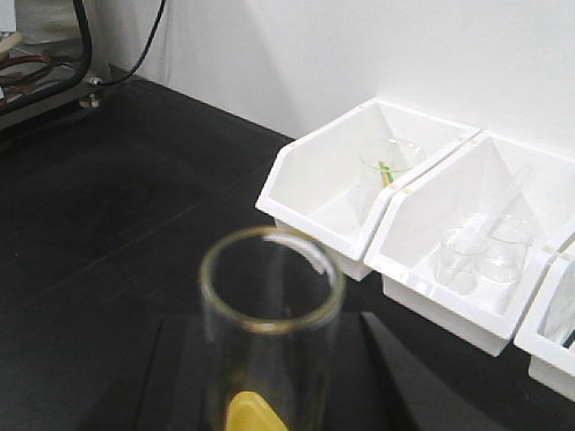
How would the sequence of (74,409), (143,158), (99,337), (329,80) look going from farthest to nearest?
(143,158)
(329,80)
(99,337)
(74,409)

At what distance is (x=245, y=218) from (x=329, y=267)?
672mm

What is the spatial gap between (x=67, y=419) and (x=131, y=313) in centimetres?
13.6

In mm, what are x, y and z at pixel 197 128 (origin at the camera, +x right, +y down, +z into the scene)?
(-156, -153, 986)

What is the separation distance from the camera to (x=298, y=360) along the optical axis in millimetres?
86

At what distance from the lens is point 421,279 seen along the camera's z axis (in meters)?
0.564

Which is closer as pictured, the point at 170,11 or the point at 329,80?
the point at 329,80

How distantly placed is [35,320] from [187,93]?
1.950 ft

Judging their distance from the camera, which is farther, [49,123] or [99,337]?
[49,123]

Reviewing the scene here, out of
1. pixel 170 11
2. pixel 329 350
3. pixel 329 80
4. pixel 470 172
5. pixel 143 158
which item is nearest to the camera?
pixel 329 350

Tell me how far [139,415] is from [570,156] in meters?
0.663

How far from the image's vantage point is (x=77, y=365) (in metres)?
0.570

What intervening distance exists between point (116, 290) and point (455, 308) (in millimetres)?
370

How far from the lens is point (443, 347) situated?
0.580m

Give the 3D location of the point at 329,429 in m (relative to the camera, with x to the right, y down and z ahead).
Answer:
(0.006, 0.032, 0.088)

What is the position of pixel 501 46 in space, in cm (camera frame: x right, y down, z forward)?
(23.4, -18.6, 64.3)

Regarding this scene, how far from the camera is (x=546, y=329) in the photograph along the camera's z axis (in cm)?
52.0

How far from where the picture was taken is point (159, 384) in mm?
94

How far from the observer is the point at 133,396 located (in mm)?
89

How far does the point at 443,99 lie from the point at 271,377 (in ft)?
2.248

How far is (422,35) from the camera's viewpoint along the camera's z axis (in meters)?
0.700

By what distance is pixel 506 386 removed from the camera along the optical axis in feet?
1.777

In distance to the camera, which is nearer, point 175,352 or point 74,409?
point 175,352
